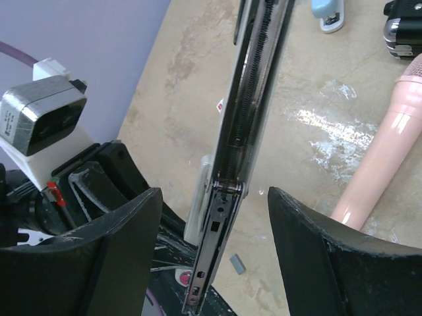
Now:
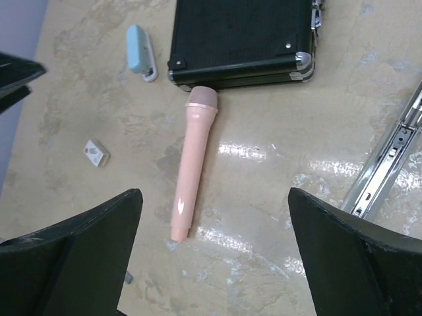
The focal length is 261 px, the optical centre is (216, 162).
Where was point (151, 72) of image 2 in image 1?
[336, 20]
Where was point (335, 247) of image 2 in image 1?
on the gripper
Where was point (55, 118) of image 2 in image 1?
[188, 61]
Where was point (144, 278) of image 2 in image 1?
[260, 277]
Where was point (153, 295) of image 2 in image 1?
[268, 300]
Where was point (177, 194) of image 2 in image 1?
[345, 199]
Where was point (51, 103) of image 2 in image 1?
[186, 42]
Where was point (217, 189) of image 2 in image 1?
[408, 210]
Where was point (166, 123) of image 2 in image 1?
[341, 96]
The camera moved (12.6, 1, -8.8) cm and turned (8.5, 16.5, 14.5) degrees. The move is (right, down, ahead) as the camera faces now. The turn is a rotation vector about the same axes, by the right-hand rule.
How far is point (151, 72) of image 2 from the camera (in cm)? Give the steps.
In image 1: (336, 20)
Lens distortion: small
Without the rotation = (336, 20) rotated by (-8.5, -16.5, -14.5) degrees = (220, 61)
Parallax in x = 220 - 151 = 69 px
Pixels from centre = 220 - 216 = 4 px
Depth = (focal length * move right - pixels from centre * move ahead) / parallax = (261 * 12.6 - 4 * (-8.8)) / 69 = (3288.6 - (-35.2)) / 69 = 3323.8 / 69 = 48.2 cm
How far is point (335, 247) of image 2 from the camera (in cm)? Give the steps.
In image 1: it moves with the camera, so can't triangulate
Estimated depth ≈ 9.1 cm
